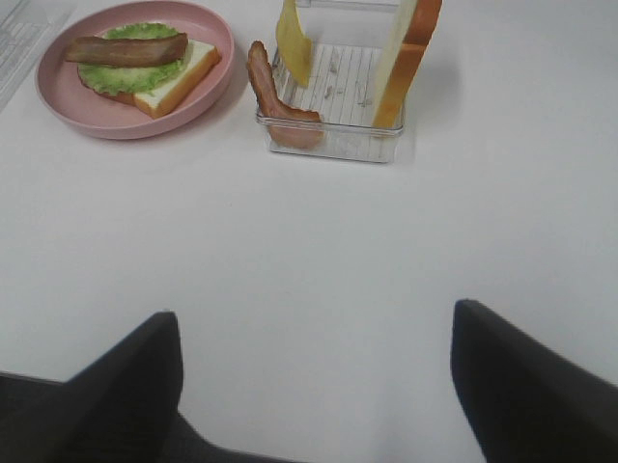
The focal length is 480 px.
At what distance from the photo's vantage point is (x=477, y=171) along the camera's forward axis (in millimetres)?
447

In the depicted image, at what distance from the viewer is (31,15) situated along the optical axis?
60.2 cm

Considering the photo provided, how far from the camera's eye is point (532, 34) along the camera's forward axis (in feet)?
1.828

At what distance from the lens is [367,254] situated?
1.315 ft

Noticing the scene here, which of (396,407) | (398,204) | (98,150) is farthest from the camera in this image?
(98,150)

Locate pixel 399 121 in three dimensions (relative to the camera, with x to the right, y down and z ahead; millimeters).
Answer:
(80, -82, 427)

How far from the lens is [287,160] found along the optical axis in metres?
0.461

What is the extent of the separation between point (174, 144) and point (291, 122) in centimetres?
12.7

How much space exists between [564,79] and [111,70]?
1.545 ft

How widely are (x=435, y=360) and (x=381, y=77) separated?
26.3 cm

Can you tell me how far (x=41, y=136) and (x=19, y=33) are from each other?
0.611 ft

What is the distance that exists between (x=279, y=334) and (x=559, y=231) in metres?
0.248

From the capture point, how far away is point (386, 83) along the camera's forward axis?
416 mm

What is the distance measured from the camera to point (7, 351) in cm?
36.5

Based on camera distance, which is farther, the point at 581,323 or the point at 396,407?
the point at 581,323

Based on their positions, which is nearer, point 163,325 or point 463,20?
point 163,325

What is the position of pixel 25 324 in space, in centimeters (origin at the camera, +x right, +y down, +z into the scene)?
(-21.8, 8.5, 37.6)

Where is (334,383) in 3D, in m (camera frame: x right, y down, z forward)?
(0.018, 0.120, 0.343)

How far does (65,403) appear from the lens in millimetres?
78

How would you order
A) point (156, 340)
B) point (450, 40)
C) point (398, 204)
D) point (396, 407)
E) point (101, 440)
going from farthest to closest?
point (450, 40)
point (398, 204)
point (396, 407)
point (156, 340)
point (101, 440)

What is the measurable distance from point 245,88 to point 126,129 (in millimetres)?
135

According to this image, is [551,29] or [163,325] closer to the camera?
[163,325]

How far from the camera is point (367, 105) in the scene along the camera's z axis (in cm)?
50.0
